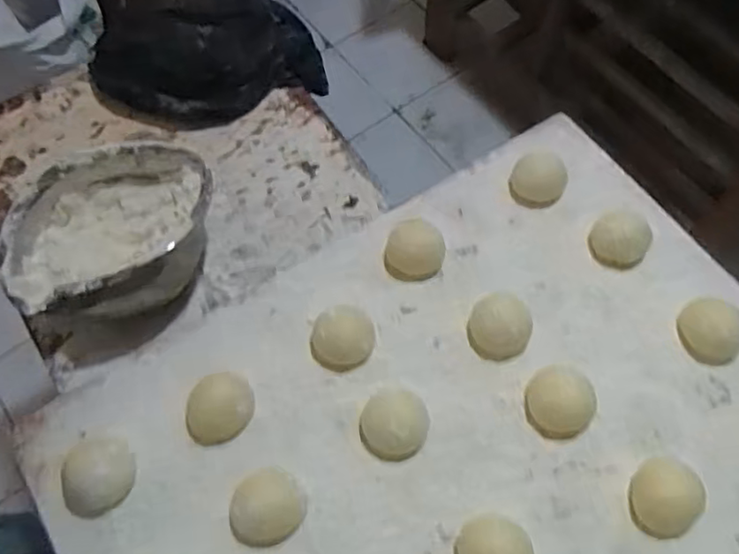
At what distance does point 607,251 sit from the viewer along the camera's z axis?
556 mm

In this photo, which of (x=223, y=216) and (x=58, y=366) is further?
(x=223, y=216)

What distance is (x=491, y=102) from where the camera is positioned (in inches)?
67.62

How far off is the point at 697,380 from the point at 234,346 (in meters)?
0.379

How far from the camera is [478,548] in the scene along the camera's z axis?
0.453m

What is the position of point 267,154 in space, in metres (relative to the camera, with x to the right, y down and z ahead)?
(-0.116, -0.139, 0.714)

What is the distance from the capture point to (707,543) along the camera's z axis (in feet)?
1.502

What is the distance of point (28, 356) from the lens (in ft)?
4.856

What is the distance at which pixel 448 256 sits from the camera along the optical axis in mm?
556

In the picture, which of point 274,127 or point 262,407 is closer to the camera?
point 262,407

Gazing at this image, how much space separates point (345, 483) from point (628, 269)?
305 mm

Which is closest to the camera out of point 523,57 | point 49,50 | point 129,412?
point 129,412

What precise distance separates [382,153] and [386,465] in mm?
1272

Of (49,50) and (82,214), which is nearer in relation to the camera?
(82,214)

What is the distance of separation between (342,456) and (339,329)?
0.098 m

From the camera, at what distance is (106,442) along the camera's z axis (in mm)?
471

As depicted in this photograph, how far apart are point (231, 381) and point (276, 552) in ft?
0.420

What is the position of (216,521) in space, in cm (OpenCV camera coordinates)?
(-11.2, 18.0, 45.8)

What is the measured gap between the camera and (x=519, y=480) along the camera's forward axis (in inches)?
18.71

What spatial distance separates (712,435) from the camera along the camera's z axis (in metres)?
0.498

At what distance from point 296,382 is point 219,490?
3.92 inches

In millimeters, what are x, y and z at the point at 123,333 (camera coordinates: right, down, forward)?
(-255, 59, 646)

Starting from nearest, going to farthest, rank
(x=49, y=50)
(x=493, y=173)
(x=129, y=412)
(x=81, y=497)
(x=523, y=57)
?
(x=81, y=497) < (x=129, y=412) < (x=493, y=173) < (x=49, y=50) < (x=523, y=57)
